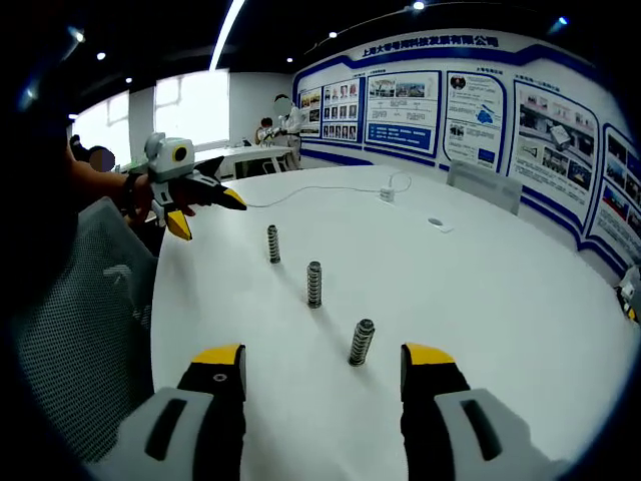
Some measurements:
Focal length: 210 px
> How far away does the spot at pixel (430, 176) sit from the point where this was shot? Measure in m. Number only.
2.08
> Taking depth into account, what's the distance between the spot at pixel (216, 215) and the spot at pixel (401, 127)? Measure in m. Number only.
2.47
> How far is the spot at pixel (273, 82) from where the picture was taken? Measure in m. Number only.
3.60
> I want to know how far the spot at pixel (408, 294) is from the camera. Measure in m. Number only.
0.26
